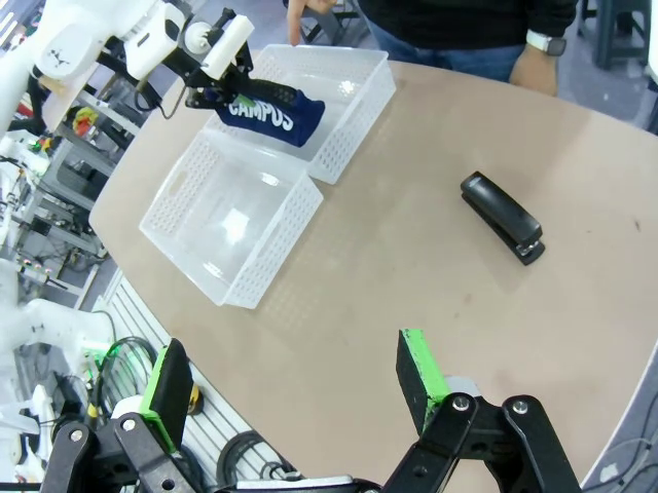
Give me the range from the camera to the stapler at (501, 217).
~0.357 m

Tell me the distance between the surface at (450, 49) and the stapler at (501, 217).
~0.363 m

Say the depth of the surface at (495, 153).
~0.438 m

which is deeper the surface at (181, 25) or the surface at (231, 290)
the surface at (231, 290)

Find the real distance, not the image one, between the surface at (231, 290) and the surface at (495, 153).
~0.381 m

